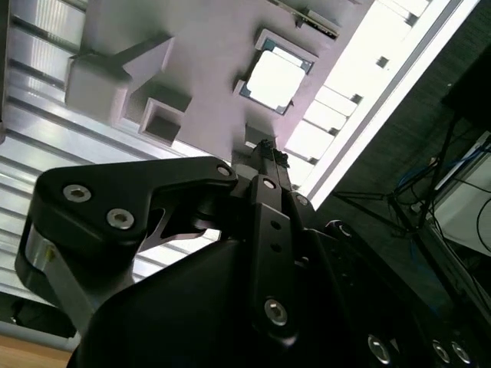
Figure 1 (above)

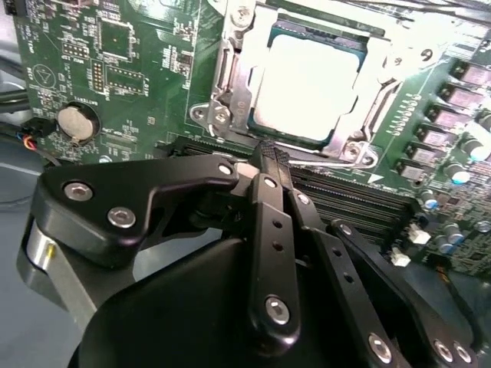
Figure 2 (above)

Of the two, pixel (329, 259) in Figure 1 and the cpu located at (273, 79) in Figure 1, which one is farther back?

The cpu located at (273, 79) in Figure 1

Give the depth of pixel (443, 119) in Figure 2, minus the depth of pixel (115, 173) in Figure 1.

5.4 centimetres

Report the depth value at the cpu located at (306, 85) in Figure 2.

Approximately 13.8 centimetres

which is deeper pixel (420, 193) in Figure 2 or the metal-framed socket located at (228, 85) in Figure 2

Pixel (420, 193) in Figure 2

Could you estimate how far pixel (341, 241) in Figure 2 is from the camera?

Approximately 10.2 centimetres

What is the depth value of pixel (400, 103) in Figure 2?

Approximately 14.5 centimetres

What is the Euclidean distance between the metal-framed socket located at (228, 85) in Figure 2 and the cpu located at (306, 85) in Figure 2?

Approximately 3.6 centimetres

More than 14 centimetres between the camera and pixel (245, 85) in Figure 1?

Yes

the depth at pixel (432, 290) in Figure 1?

Approximately 170.8 centimetres

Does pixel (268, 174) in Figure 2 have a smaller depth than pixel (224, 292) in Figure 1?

No

